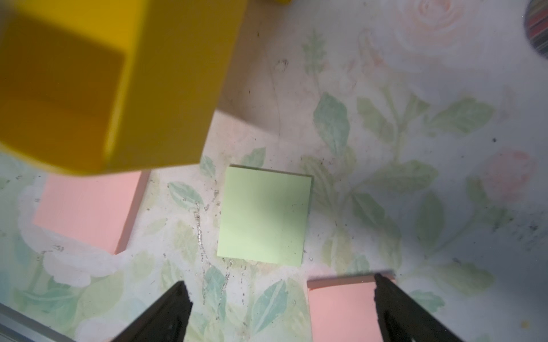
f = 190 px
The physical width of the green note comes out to 0.079 metres.
